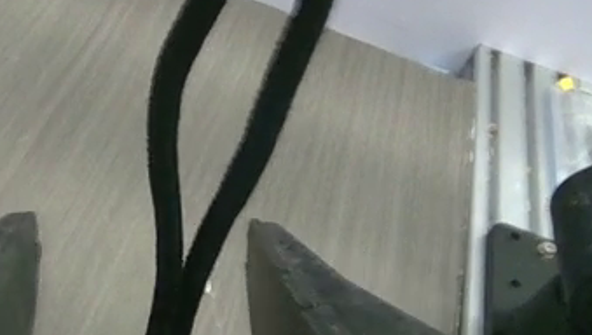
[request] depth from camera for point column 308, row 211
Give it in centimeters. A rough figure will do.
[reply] Roughly 50 cm.
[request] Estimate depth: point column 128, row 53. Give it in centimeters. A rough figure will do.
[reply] 55 cm, roughly.
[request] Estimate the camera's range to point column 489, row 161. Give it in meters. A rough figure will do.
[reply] It's about 0.60 m away.
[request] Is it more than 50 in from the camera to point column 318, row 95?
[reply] No.
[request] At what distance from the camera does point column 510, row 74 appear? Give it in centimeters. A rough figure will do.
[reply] 68 cm from the camera.
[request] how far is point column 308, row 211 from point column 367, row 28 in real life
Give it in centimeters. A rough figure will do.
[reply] They're about 24 cm apart.
